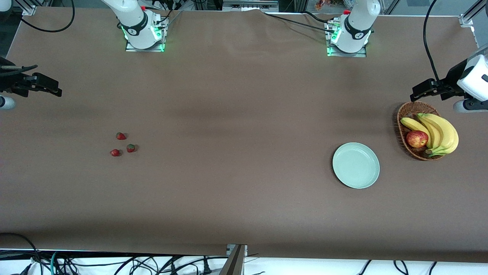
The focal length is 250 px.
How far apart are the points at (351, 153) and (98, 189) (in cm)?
108.3
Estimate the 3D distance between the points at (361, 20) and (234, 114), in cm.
68.4
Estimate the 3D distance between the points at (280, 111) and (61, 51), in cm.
114.0
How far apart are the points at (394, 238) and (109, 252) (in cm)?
111.7
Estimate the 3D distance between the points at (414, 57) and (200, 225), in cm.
129.6
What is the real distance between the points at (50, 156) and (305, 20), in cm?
138.1
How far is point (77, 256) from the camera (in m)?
0.970
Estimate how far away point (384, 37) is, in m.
1.278
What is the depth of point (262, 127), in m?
1.124
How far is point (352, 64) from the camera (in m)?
1.225
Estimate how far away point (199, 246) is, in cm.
96.2
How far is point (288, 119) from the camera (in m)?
1.136
